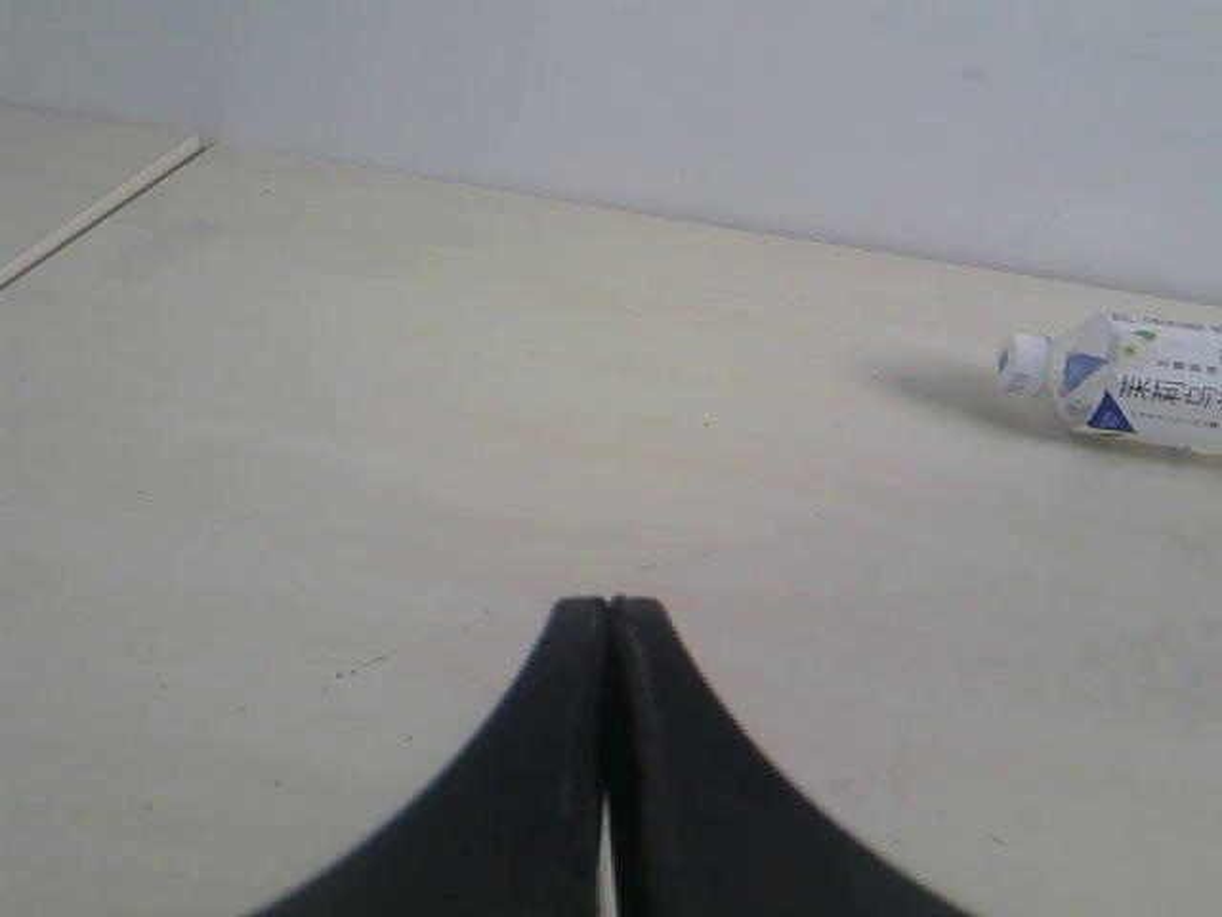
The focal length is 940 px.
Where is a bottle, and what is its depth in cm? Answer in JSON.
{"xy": [1131, 377], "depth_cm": 45.7}
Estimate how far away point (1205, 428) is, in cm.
46.0
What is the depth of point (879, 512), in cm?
42.5
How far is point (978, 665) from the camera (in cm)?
35.8
